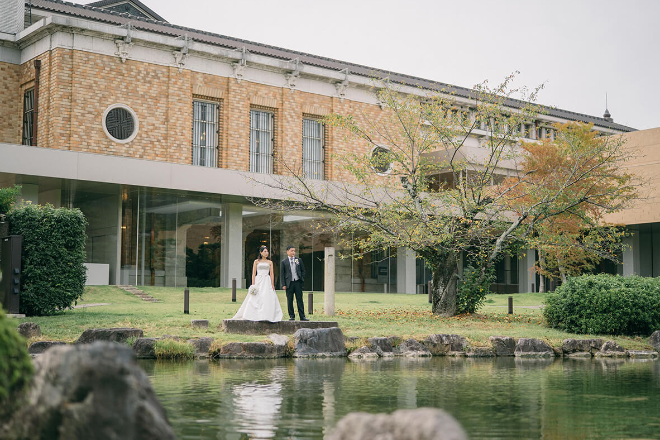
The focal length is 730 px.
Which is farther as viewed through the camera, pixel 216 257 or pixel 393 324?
pixel 216 257

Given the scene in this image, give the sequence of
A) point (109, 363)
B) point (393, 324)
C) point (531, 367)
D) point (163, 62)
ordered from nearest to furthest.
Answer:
point (109, 363), point (531, 367), point (393, 324), point (163, 62)

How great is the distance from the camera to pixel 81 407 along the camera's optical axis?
163 inches

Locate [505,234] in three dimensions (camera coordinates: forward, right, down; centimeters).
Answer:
(2116, 507, 43)

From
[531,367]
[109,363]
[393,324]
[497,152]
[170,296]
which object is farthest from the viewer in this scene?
[170,296]

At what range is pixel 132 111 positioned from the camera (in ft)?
106

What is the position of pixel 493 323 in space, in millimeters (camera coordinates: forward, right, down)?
(19511, 4343, 2754)

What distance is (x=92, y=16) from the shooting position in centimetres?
3398

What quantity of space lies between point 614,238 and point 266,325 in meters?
11.5

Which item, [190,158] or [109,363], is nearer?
[109,363]

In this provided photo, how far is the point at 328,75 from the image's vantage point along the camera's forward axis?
37713mm

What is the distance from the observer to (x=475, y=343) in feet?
52.1

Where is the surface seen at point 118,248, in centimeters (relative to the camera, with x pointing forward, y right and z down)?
(3145, -905, 123)

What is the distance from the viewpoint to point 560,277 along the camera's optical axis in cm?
3992

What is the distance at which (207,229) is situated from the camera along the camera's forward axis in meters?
33.9

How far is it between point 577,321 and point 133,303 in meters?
13.8

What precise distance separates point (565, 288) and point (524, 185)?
846 cm

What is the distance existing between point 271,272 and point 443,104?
9.53m

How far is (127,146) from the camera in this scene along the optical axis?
106 feet

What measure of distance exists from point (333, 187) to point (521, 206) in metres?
14.9

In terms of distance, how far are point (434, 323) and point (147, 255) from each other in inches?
649

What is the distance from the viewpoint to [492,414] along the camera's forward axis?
7.49m

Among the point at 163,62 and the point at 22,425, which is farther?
the point at 163,62
